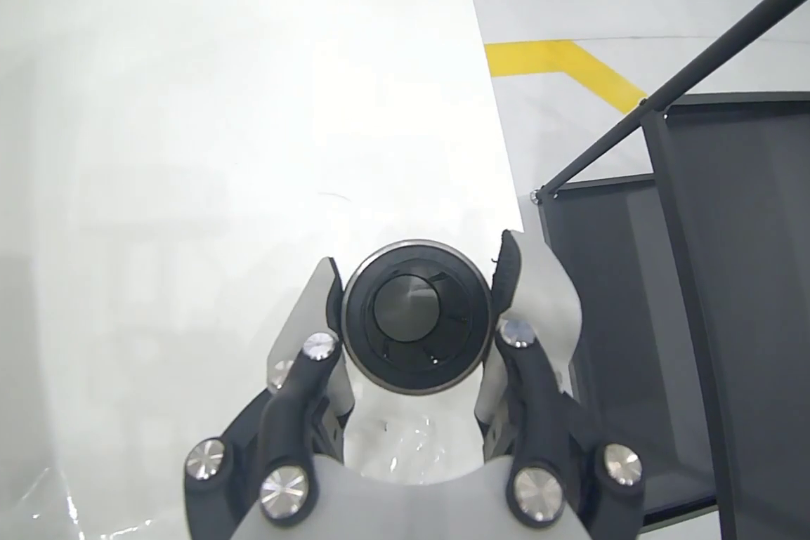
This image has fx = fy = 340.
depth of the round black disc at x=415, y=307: 0.103 meters
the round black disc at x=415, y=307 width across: 0.044 meters
